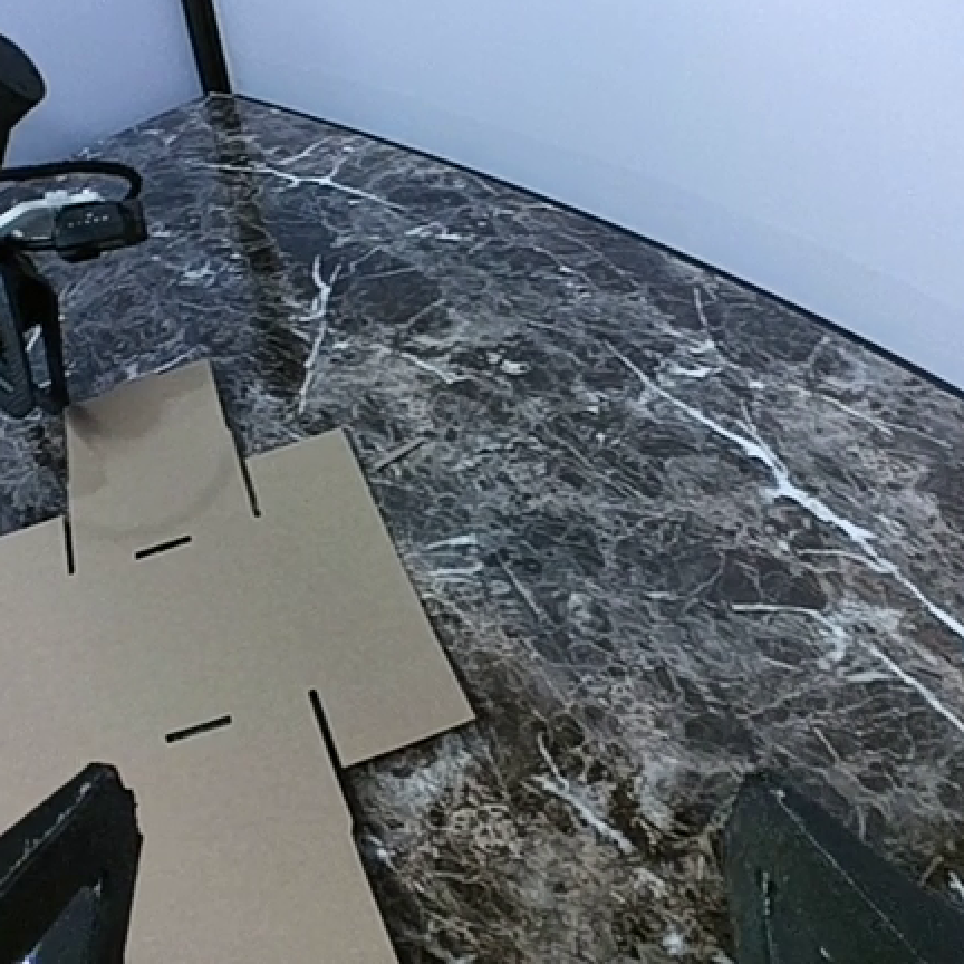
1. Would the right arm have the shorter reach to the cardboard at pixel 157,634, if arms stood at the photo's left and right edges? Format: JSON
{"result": "no"}
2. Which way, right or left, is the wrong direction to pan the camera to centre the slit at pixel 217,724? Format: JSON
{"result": "right"}
